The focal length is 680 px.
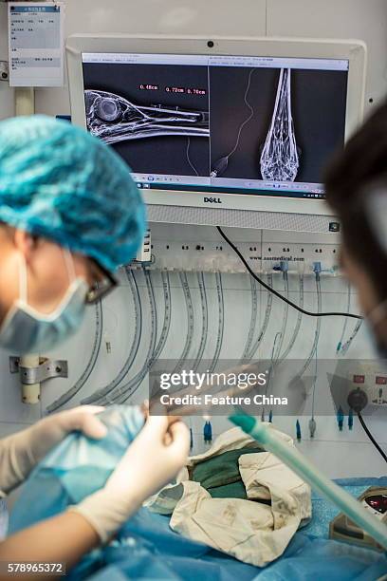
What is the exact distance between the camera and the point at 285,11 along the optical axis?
2246mm

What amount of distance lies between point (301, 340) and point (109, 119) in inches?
40.0

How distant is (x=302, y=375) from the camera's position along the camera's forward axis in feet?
8.04

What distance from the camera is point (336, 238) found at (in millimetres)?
2395

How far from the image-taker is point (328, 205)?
0.94 metres

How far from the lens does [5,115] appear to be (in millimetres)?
2469

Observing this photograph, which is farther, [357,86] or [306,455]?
[306,455]

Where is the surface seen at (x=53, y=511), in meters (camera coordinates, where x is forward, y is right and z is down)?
(1.11, -0.23, 0.36)

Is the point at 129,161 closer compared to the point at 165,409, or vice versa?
the point at 165,409

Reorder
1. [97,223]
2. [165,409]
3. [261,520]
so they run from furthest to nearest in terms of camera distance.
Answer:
1. [261,520]
2. [165,409]
3. [97,223]

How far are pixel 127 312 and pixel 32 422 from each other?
575 millimetres

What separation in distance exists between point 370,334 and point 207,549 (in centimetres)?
86

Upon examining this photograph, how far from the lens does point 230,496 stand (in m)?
2.06

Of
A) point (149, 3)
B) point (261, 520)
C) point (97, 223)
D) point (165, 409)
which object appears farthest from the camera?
point (149, 3)

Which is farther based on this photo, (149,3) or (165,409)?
(149,3)

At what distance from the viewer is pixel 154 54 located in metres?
2.05

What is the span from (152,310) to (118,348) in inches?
7.6

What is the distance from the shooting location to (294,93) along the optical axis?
2027mm

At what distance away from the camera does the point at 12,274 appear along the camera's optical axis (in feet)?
3.31

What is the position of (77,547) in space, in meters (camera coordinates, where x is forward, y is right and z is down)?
(1.07, -0.18, 0.40)

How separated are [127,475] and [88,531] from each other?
0.36ft

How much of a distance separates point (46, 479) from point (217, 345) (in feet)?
4.59

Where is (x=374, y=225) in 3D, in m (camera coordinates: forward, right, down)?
(0.84, 0.22, -0.08)
